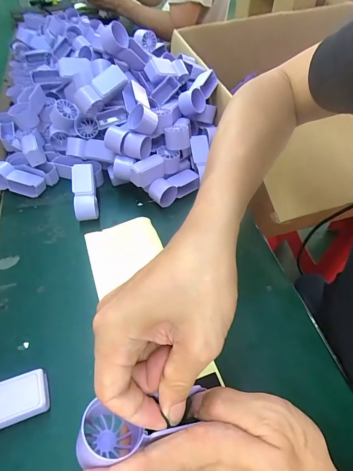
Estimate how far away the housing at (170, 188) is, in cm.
48.8
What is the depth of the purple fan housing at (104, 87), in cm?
46.0
